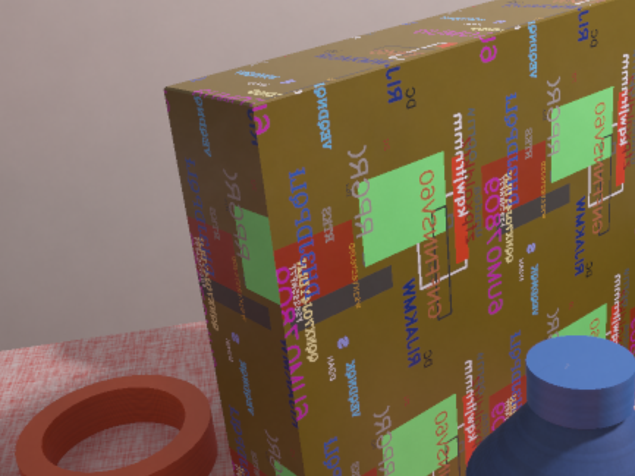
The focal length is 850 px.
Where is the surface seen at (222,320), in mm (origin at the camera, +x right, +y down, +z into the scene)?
(-37, 31, 324)

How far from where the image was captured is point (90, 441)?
0.47 meters

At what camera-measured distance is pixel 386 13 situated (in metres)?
0.86

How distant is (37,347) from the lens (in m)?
0.59

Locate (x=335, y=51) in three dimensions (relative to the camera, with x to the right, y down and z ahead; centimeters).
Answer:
(0.6, -7.0, 32.3)

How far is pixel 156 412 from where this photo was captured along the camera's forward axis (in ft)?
1.58

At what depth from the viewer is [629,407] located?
0.789ft

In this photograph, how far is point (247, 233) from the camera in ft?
0.94

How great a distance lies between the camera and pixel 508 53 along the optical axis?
12.88 inches

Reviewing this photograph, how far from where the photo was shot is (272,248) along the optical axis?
277mm

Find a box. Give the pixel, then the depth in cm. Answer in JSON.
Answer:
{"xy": [439, 245], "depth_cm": 32.8}
